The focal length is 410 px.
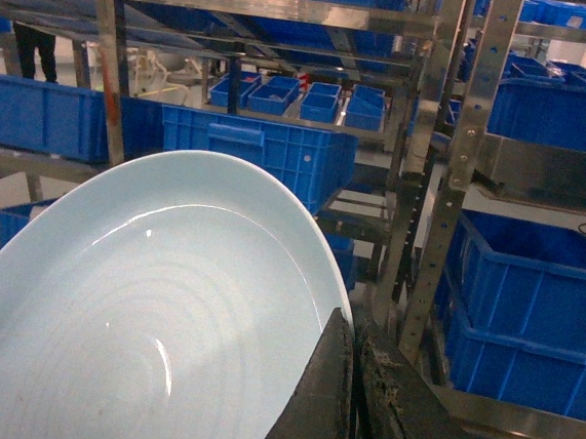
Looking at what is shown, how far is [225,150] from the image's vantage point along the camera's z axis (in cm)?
81.8

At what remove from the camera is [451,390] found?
0.894 metres

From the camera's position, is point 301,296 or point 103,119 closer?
point 301,296

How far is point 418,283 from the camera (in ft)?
3.171

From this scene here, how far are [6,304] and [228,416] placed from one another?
10.7 centimetres

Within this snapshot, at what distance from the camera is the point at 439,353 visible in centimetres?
106.1

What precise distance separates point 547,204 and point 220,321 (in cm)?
75.6

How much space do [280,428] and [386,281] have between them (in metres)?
0.915

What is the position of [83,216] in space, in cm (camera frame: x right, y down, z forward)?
(-8.5, -0.1, 17.0)

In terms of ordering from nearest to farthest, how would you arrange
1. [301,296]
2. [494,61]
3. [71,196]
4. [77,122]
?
[301,296], [71,196], [494,61], [77,122]

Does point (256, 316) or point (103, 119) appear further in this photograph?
point (103, 119)

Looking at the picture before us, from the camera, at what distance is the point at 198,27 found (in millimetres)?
1107

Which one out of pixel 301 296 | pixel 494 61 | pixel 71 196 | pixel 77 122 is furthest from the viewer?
pixel 77 122

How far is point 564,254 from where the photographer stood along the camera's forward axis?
116.4 centimetres

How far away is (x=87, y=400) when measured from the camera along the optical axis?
0.145 meters

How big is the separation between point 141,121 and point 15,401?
1.002 meters

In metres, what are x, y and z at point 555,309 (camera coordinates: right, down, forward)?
(0.535, 0.184, 0.809)

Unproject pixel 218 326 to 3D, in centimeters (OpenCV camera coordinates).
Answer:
(-2.5, 3.6, 13.9)

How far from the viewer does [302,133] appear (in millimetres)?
780

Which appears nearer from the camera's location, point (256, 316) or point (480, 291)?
point (256, 316)

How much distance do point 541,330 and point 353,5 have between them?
2.507 ft

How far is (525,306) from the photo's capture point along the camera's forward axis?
2.693ft

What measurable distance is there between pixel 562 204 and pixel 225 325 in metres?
0.765
